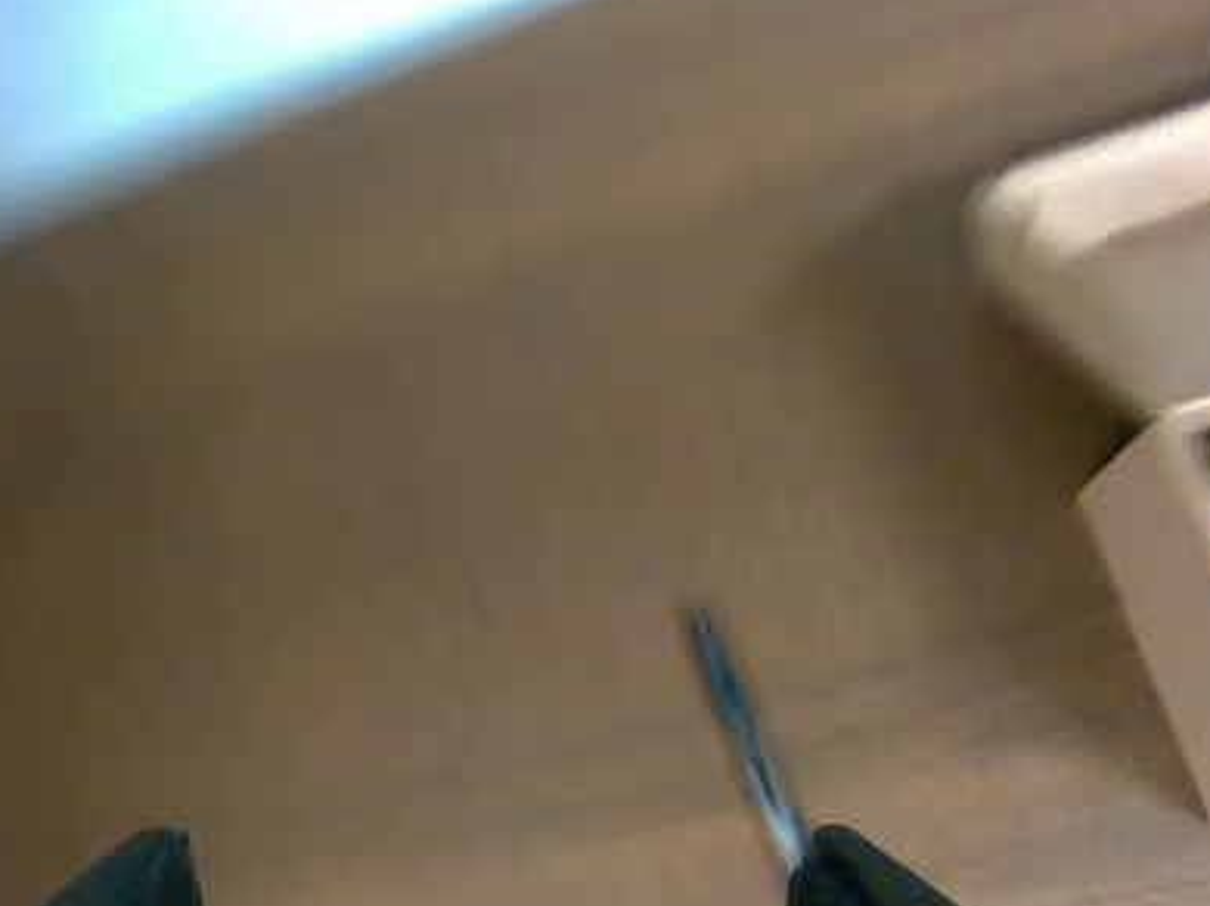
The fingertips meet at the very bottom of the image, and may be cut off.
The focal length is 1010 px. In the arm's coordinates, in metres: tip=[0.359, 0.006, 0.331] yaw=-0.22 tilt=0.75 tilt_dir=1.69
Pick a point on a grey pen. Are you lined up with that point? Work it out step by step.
Grey pen: pixel (730, 693)
Spot straight below the gripper: (752, 800)
Gap right in the picture ≈ -0.008 m
Gap up in the picture ≈ 0.043 m
Picture right, in the arm's axes = (cos(yaw), sin(yaw)) = (cos(-0.22), sin(-0.22)) = (0.976, -0.218)
Picture up, in the arm's axes = (-sin(yaw), cos(yaw)) = (0.218, 0.976)
Move = gap right * picture right + gap up * picture up = -0.008 * (0.976, -0.218) + 0.043 * (0.218, 0.976) = (0.002, 0.044) m
Goal = tip + move = (0.359, 0.006) + (0.002, 0.044) = (0.361, 0.050) m
Distance to move = sqrt(0.002^2 + 0.044^2) = 0.044 m
Lined up (within 0.02 m)? 0.044 >= 0.02, so no
